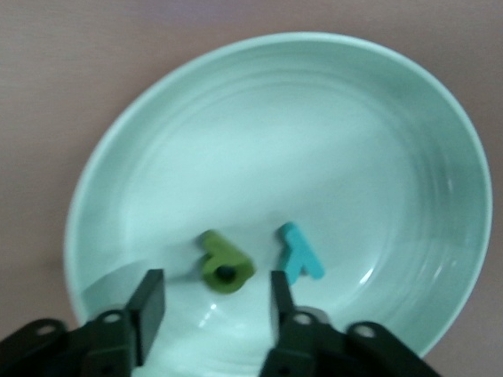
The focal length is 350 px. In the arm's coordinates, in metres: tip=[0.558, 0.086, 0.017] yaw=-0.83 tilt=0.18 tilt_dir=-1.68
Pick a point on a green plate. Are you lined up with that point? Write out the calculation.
Green plate: pixel (310, 128)
Going straight down, the gripper lands at: (217, 280)
Gap right in the image ≈ 0.048 m
Gap up in the image ≈ 0.074 m
Image right, in the arm's axes = (cos(yaw), sin(yaw)) = (cos(-0.83), sin(-0.83)) = (0.675, -0.738)
Image up, in the arm's axes = (-sin(yaw), cos(yaw)) = (0.738, 0.675)
Move = gap right × image right + gap up × image up = 0.048 × (0.675, -0.738) + 0.074 × (0.738, 0.675) = (0.087, 0.015) m
Target = tip + move = (0.558, 0.086) + (0.087, 0.015) = (0.645, 0.101) m
Distance to move = √(0.087² + 0.015²) = 0.088 m
Lined up (within 0.02 m)? 0.088 ≥ 0.02, so no
